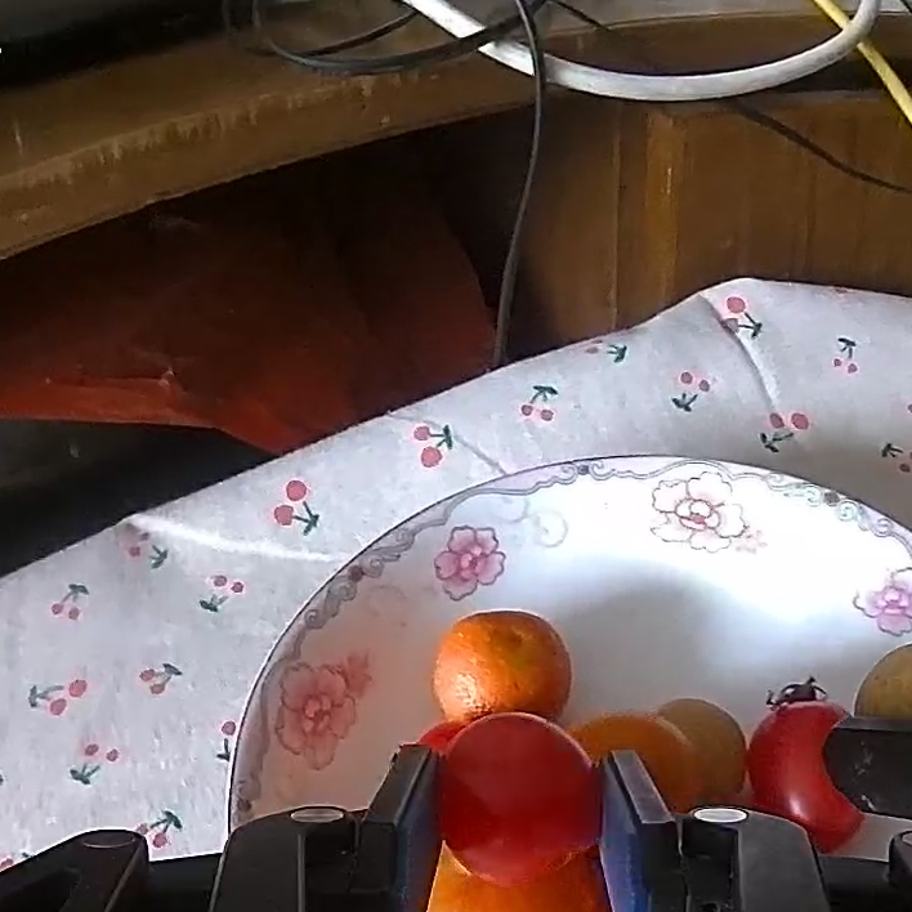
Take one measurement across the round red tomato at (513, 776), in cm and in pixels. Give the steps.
Physical size ~ 2.5 cm
Endpoints: (504, 714), (528, 880)
Size in pixels = sqrt((528 - 504)**2 + (880 - 714)**2) = 168 px
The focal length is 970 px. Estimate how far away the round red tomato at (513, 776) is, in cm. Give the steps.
Depth = focal length * physical size / size in pixels = 970 * 2.5 / 168 = 14.4 cm
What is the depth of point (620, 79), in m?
0.24
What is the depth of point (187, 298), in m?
0.32
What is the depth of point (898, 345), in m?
0.31
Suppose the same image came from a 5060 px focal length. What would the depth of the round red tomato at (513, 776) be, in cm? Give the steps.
Depth = focal length * physical size / size in pixels = 5060 * 2.5 / 168 = 75.3 cm
